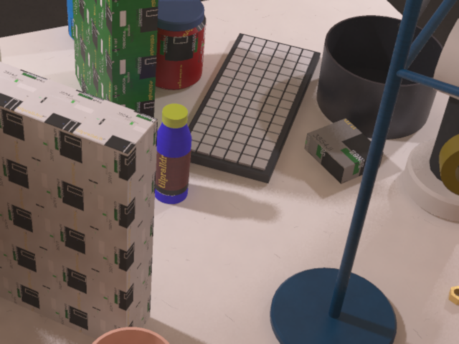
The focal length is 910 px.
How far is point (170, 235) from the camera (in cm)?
109.8
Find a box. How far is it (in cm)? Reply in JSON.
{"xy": [339, 150], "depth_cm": 119.7}
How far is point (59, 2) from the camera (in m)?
3.153
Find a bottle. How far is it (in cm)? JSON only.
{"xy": [173, 155], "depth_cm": 108.2}
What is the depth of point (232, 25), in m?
1.444
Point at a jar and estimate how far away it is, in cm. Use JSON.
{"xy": [180, 44], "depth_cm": 124.8}
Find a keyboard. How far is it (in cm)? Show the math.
Pixel: (251, 107)
Endpoints: (209, 88), (293, 123)
Span in the image = √((293 − 209)² + (123 − 88)²) = 91 px
Real span ≈ 13.3 cm
Depth = focal length × real span / span in the image = 910 × 13.3 / 91 = 133.0 cm
